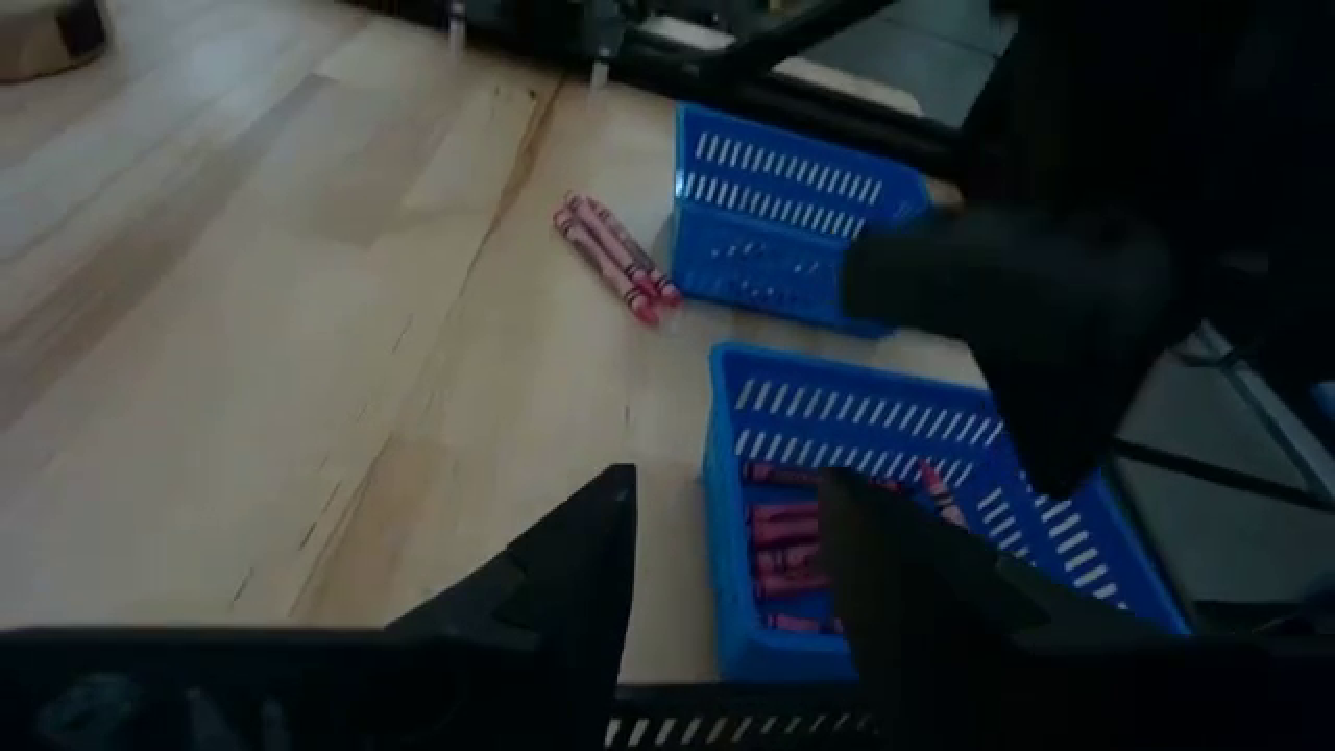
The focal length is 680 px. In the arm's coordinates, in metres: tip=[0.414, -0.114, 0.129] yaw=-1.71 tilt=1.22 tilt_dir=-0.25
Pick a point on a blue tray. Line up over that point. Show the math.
Blue tray: pixel (781, 195)
Going straight down, the gripper lands at: (622, 702)
Gap right in the picture ≈ 0.083 m
Gap up in the picture ≈ 0.321 m
Picture right, in the arm's axes = (cos(yaw), sin(yaw)) = (cos(-1.71), sin(-1.71)) = (-0.139, -0.990)
Picture up, in the arm's axes = (-sin(yaw), cos(yaw)) = (0.990, -0.139)
Move = gap right × picture right + gap up × picture up = 0.083 × (-0.139, -0.990) + 0.321 × (0.990, -0.139) = (0.306, -0.127) m
Target = tip + move = (0.414, -0.114) + (0.306, -0.127) = (0.720, -0.241) m
Distance to move = √(0.306² + (-0.127)²) = 0.331 m
Lined up to begin with (within 0.02 m)? 0.331 ≥ 0.02, so no
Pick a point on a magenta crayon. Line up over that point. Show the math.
Magenta crayon: pixel (670, 293)
Going straight down, the gripper lands at: (622, 702)
Gap right in the picture ≈ 0.019 m
Gap up in the picture ≈ 0.223 m
Picture right, in the arm's axes = (cos(yaw), sin(yaw)) = (cos(-1.71), sin(-1.71)) = (-0.139, -0.990)
Picture up, in the arm's axes = (-sin(yaw), cos(yaw)) = (0.990, -0.139)
Move = gap right × picture right + gap up × picture up = 0.019 × (-0.139, -0.990) + 0.223 × (0.990, -0.139) = (0.218, -0.050) m
Target = tip + move = (0.414, -0.114) + (0.218, -0.050) = (0.632, -0.164) m
Distance to move = √(0.218² + (-0.050)²) = 0.224 m
Lined up to begin with (within 0.02 m)? 0.224 ≥ 0.02, so no
